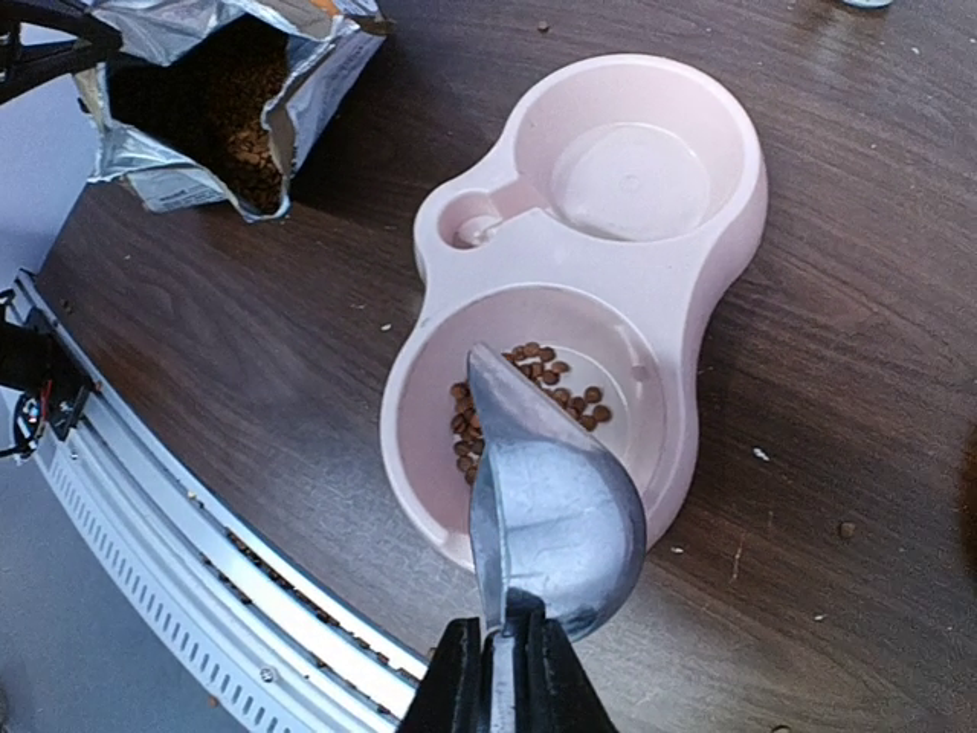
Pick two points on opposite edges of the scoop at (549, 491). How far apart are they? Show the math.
Real span ≈ 3.5 cm
Edges: (473, 492), (635, 490)
Apparent span = √((635 − 473)² + (492 − 490)²) = 162 px
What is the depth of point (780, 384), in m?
0.244
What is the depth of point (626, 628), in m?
0.233
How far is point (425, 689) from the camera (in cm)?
6.6
